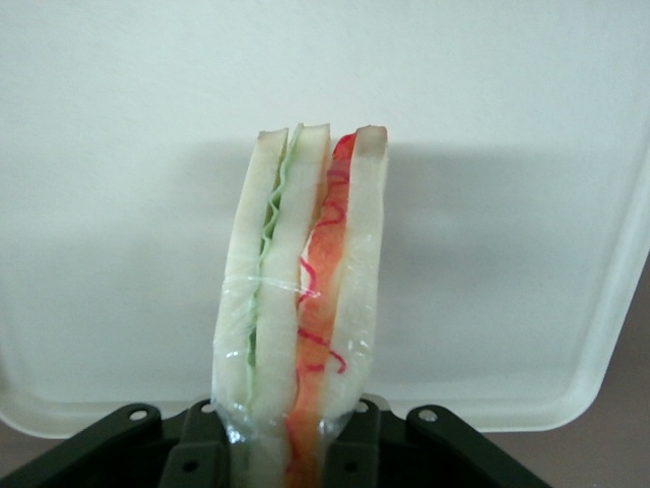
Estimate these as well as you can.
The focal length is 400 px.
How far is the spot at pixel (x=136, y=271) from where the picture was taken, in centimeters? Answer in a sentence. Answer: In camera coordinates, the spot at pixel (x=136, y=271) has a depth of 22.0 centimeters.
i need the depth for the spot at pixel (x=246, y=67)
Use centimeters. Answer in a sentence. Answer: Measured from the camera, the spot at pixel (x=246, y=67) is 18.3 centimeters away.
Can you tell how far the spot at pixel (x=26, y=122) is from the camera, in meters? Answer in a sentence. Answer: The camera is separated from the spot at pixel (x=26, y=122) by 0.189 meters.
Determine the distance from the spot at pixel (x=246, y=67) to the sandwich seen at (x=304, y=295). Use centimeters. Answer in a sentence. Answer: The distance from the spot at pixel (x=246, y=67) to the sandwich seen at (x=304, y=295) is 12.7 centimeters.
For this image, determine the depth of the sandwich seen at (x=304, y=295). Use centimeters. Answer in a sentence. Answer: Seen from the camera, the sandwich seen at (x=304, y=295) lies at a depth of 10.8 centimeters.
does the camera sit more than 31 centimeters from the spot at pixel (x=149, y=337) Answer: No
